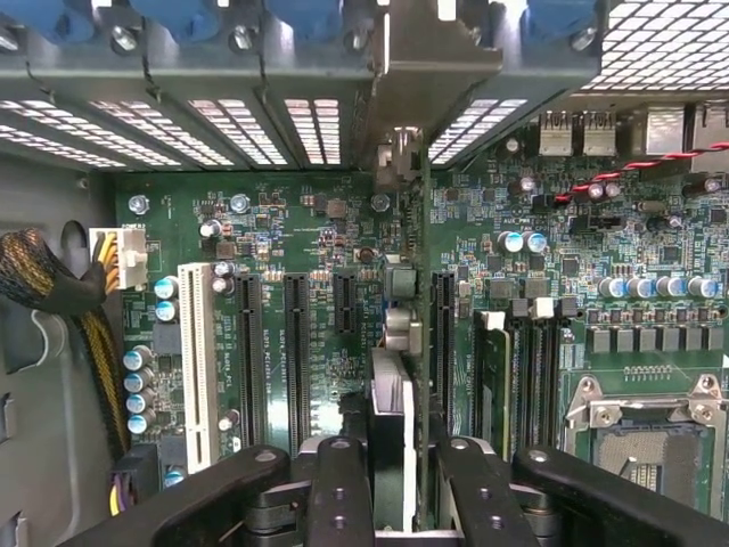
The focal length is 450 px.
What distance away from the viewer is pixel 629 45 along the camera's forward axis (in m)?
0.116

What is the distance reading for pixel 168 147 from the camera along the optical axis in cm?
13.9

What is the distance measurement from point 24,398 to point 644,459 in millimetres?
248

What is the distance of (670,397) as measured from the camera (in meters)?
0.201

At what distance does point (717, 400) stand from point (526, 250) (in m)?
0.111

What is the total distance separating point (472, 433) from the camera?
0.198 m

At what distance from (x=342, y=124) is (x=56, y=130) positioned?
0.073 metres

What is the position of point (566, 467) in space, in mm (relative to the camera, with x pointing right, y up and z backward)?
(45, -42, -99)

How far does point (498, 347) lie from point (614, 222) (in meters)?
0.073

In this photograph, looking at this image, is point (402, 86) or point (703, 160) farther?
point (703, 160)

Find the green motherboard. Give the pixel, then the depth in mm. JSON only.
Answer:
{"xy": [308, 228], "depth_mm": 189}

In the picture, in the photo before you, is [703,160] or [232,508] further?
[703,160]

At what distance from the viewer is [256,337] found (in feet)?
0.624

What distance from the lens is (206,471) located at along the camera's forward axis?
0.315 feet

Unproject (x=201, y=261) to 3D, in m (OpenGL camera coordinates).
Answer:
(-0.068, 0.007, -0.188)

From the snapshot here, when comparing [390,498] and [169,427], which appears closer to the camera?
[390,498]

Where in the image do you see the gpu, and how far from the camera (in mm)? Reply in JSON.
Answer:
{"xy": [395, 382], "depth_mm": 129}

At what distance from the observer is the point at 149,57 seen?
78mm

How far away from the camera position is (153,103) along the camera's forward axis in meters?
0.095

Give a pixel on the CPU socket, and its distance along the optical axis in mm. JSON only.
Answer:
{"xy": [649, 445], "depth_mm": 202}
